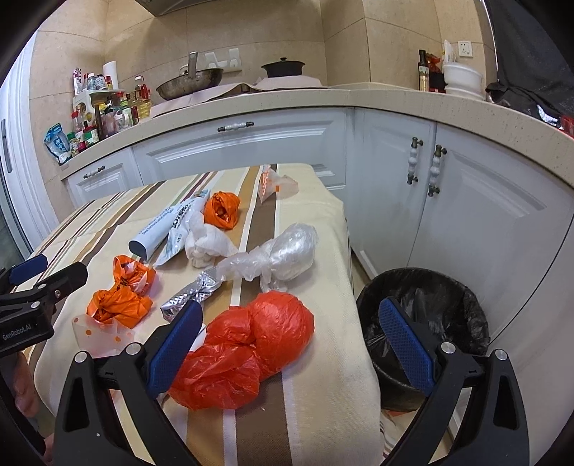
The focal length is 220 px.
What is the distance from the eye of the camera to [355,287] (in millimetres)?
942

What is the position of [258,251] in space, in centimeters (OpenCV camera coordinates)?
(-2.5, 0.8, 17.3)

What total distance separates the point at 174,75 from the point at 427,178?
1.307 m

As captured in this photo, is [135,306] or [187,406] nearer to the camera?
[187,406]

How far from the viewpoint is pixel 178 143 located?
0.624 metres

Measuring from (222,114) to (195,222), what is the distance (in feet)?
1.876

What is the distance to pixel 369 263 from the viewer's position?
848mm

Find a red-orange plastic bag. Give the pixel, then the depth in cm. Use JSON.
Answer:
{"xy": [251, 344], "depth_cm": 10.7}

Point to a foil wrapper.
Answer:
(194, 294)

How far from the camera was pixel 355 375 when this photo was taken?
114 millimetres

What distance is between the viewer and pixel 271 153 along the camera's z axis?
2.347 feet

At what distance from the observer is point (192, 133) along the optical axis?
2.017 ft

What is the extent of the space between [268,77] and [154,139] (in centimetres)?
57.0

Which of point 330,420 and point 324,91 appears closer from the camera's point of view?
point 330,420

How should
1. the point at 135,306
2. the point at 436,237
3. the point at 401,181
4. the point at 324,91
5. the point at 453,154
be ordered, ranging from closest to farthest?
the point at 135,306
the point at 453,154
the point at 436,237
the point at 401,181
the point at 324,91

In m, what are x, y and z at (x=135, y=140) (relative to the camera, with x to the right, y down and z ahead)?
(-0.529, -0.344, 0.558)

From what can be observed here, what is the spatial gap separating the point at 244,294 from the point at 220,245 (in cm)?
5.5

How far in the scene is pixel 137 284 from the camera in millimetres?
155

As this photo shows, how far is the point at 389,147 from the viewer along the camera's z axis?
54.2 centimetres

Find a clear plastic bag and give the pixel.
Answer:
(283, 255)

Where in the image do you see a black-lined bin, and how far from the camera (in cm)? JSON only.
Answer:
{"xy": [431, 315], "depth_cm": 38.7}
